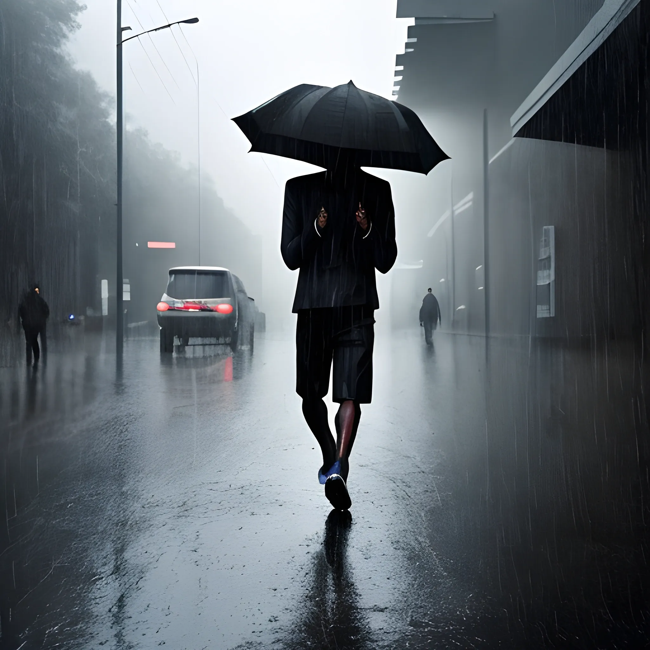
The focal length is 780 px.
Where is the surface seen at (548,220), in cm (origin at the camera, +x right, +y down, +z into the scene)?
(618, -288, 2141)

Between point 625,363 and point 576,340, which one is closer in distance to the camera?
point 625,363

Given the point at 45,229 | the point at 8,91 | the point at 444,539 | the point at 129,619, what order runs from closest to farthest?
the point at 129,619 < the point at 444,539 < the point at 8,91 < the point at 45,229

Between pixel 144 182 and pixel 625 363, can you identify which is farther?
pixel 144 182

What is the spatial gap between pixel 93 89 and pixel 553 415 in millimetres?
40440

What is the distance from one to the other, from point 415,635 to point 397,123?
2563mm

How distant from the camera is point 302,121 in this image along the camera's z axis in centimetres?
392

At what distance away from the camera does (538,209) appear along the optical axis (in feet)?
75.3

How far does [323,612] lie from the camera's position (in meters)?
2.65

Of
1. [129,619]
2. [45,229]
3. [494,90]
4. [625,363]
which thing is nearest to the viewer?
[129,619]

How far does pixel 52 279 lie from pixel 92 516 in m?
46.2

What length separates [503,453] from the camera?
18.9ft

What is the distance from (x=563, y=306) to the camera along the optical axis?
20.7 meters

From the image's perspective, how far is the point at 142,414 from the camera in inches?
316

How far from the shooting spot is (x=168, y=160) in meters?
50.4

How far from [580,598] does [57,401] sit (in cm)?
820

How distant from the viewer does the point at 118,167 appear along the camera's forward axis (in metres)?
19.2

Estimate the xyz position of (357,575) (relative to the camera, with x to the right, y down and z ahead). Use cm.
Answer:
(13, 97, 302)

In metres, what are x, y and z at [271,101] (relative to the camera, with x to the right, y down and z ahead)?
(-0.29, -1.20, 4.17)

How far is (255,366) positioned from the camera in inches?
576

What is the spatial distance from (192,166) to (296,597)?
178 ft

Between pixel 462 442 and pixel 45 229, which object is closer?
pixel 462 442

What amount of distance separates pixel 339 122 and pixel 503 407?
5541 mm
